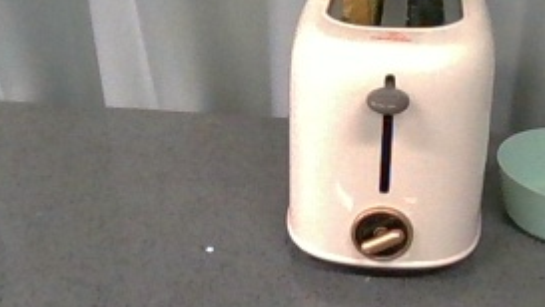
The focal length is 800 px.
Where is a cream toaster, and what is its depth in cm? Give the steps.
Position in the image: (388, 98)
Edges: (289, 113), (487, 115)
Size in pixels = √((487 - 289)² + (115 - 113)²) = 198 px
True size ≈ 12.1 cm
Distance = focal length × true size / size in pixels = 800 × 12.1 / 198 = 48.9 cm
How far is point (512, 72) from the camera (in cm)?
74.8
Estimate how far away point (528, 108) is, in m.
0.764
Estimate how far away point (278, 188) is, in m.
0.659
